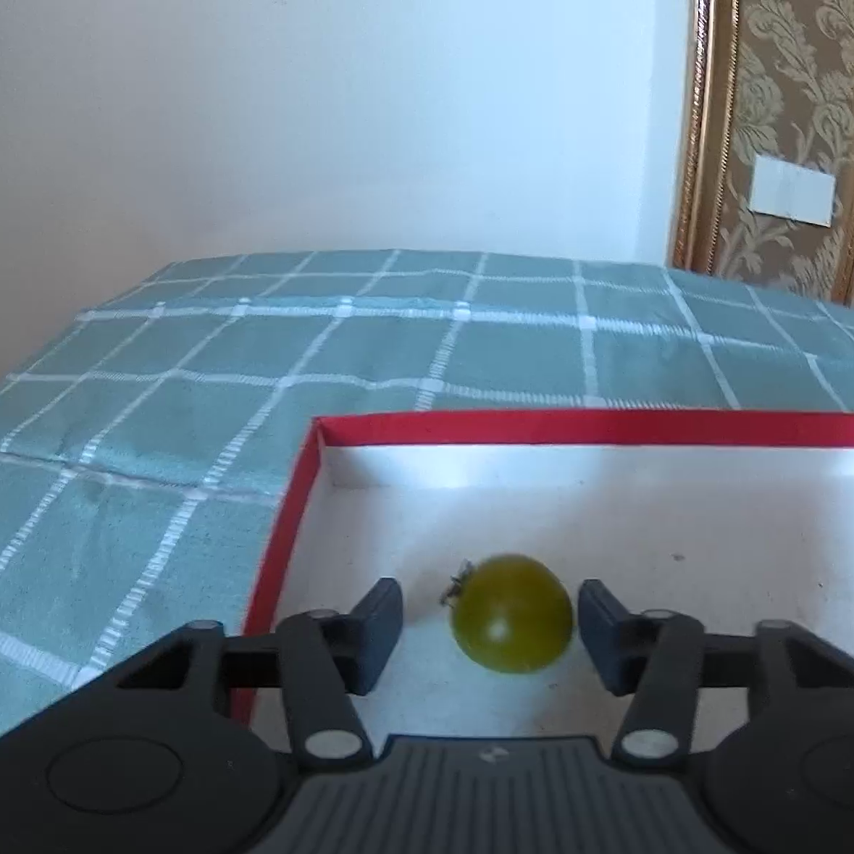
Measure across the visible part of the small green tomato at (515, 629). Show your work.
Real span ≈ 3.4 cm
Edge pixels: (491, 556), (530, 673)
Span in the image = √((530 − 491)² + (673 − 556)²) = 123 px
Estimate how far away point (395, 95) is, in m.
0.588
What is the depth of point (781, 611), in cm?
17.5
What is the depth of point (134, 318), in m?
0.391
